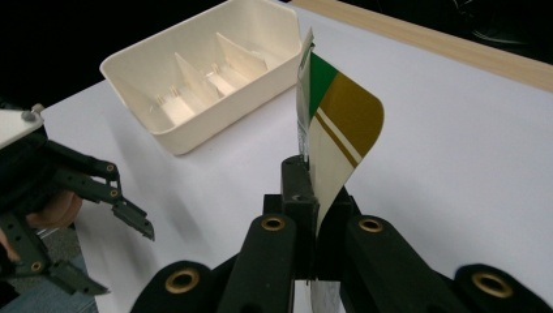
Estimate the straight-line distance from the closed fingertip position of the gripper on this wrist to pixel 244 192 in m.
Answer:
0.201

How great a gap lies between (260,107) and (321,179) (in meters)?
0.319

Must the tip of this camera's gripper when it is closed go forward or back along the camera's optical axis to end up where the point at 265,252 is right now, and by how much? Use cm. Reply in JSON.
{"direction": "back", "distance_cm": 5.2}

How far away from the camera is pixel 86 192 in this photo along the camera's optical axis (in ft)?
0.724

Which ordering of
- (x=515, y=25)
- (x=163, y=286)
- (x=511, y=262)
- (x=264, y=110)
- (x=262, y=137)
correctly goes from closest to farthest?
(x=163, y=286) < (x=511, y=262) < (x=262, y=137) < (x=264, y=110) < (x=515, y=25)

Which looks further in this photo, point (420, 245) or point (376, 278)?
point (420, 245)

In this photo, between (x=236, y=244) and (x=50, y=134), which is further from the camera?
(x=50, y=134)

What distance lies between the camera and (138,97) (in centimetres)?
40.2

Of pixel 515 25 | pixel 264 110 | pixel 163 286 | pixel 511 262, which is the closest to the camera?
pixel 163 286

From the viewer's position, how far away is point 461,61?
42.0cm

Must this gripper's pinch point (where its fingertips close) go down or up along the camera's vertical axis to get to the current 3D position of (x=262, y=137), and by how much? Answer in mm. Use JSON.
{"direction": "up", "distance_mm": 30}

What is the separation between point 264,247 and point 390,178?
25.1cm

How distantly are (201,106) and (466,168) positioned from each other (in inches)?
13.19

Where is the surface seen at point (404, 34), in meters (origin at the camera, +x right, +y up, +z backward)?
(0.225, 0.213, -0.492)

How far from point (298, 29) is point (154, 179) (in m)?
0.261

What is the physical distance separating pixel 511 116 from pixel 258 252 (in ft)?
1.188

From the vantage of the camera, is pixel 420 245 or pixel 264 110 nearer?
pixel 420 245

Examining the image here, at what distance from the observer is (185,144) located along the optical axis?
13.42 inches

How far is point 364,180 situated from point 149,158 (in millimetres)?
266

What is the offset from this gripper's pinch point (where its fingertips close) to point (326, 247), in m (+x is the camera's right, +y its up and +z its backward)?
(0.005, -0.019, 0.033)

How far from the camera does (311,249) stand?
0.258 feet

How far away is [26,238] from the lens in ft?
0.640

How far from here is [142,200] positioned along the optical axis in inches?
12.77

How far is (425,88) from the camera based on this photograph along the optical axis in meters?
0.360

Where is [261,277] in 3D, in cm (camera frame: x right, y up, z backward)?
(-0.3, -2.3, -5.3)

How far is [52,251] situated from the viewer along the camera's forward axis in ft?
3.560

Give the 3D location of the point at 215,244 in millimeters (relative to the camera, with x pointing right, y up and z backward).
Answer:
(-58, -85, -273)
